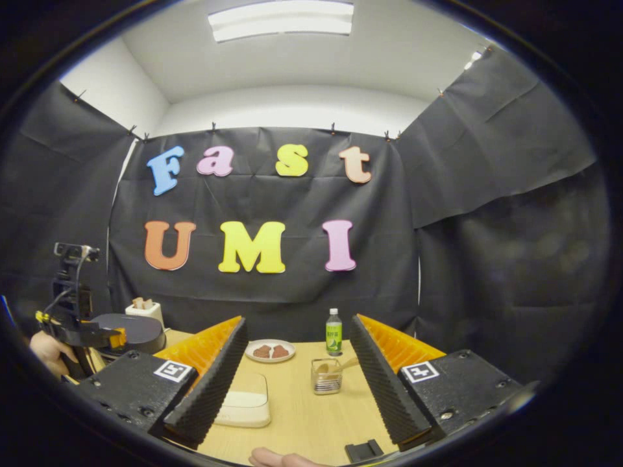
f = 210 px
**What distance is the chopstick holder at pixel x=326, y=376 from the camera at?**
Roughly 0.402 m.

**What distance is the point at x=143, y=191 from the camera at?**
Roughly 0.892 m.

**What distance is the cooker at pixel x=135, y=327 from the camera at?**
Roughly 0.356 m.

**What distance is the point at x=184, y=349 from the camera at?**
Roughly 0.079 m.

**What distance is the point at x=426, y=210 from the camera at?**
Roughly 1.046 m.

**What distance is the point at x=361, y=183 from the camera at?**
Roughly 1.251 m.

